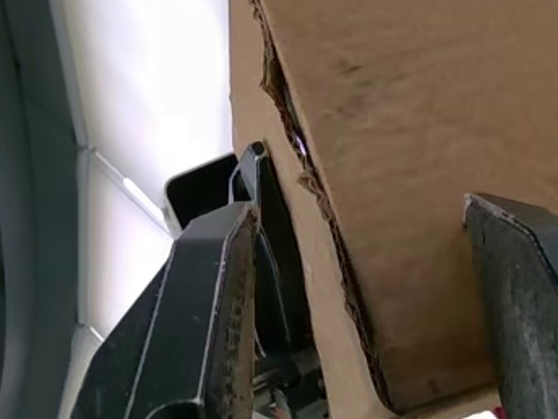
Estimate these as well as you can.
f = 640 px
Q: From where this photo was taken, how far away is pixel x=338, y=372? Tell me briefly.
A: Pixel x=338, y=372 lies at roughly 119 millimetres from the camera.
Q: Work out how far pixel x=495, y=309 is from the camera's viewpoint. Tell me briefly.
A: Pixel x=495, y=309 sits 84 millimetres from the camera.
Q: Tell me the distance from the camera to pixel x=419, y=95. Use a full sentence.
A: The estimated depth of pixel x=419, y=95 from the camera is 115 millimetres.
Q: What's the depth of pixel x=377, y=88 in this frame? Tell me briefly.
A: The range from the camera to pixel x=377, y=88 is 115 millimetres.
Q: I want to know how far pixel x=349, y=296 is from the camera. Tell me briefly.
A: The range from the camera to pixel x=349, y=296 is 101 millimetres.
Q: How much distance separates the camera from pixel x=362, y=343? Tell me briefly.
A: The camera depth at pixel x=362, y=343 is 98 millimetres.
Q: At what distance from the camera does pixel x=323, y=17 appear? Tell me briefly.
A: Pixel x=323, y=17 sits 121 millimetres from the camera.
